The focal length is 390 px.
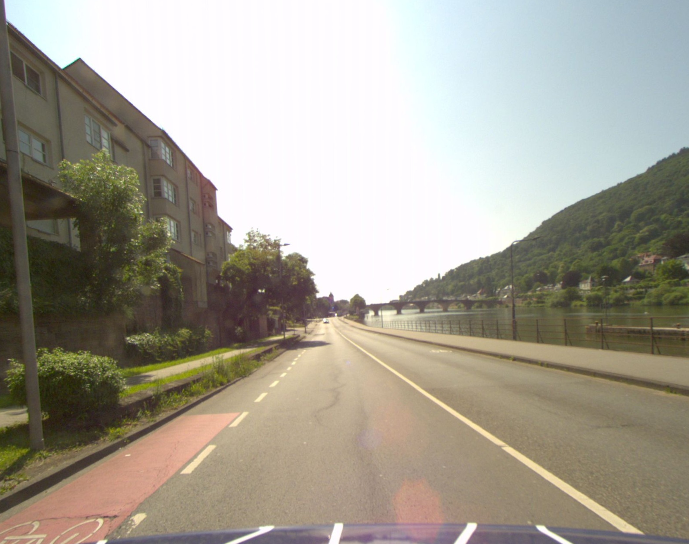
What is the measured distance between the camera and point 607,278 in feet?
222

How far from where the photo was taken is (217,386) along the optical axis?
10.0 metres

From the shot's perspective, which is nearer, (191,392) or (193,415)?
(193,415)

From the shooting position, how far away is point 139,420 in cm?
647

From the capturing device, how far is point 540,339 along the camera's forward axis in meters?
16.6

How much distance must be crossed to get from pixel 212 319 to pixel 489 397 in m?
23.3

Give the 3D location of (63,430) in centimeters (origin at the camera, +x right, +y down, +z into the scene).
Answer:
(-410, 230, 543)

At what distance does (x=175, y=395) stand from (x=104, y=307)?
6.45 m

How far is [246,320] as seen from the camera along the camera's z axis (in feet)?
134

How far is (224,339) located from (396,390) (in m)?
23.7

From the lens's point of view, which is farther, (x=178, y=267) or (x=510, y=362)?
(x=178, y=267)

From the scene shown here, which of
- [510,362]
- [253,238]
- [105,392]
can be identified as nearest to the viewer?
[105,392]

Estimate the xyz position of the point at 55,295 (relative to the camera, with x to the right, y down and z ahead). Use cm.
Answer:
(-830, 70, 1120)

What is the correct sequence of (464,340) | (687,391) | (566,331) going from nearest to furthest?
(687,391)
(566,331)
(464,340)

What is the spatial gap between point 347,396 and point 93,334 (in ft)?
28.7

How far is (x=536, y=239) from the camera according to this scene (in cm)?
2119

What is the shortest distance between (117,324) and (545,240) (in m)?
20.4

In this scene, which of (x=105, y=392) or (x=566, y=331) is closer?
(x=105, y=392)

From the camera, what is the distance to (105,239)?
14.8m

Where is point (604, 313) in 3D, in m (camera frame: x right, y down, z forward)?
(44.52, 7.32, 67.82)

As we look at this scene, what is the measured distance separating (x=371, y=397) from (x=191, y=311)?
58.8 ft

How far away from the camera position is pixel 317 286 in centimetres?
3326

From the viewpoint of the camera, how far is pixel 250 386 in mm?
11198
